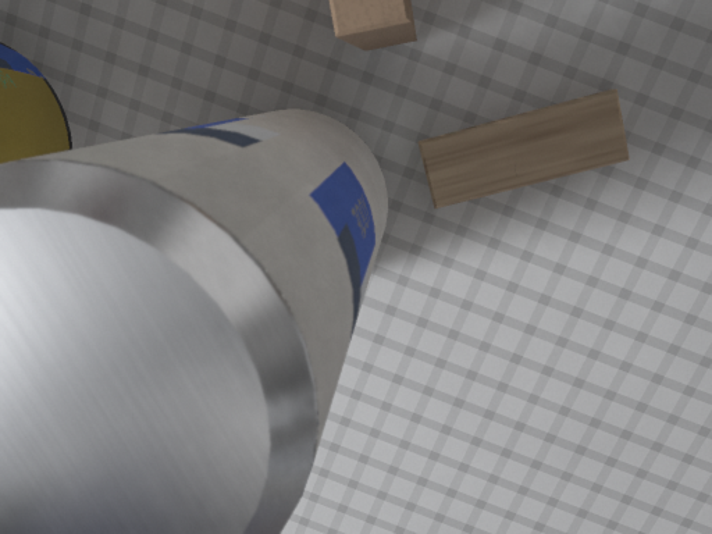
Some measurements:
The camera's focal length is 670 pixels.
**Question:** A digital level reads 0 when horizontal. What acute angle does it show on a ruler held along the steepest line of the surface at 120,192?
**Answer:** 45°

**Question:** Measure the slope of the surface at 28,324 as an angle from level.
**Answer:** 0°

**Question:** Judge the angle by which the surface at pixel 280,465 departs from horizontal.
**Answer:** 45°

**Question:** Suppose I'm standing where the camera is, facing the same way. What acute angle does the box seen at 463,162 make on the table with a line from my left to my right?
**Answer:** 15°

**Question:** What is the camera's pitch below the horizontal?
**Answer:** 73°

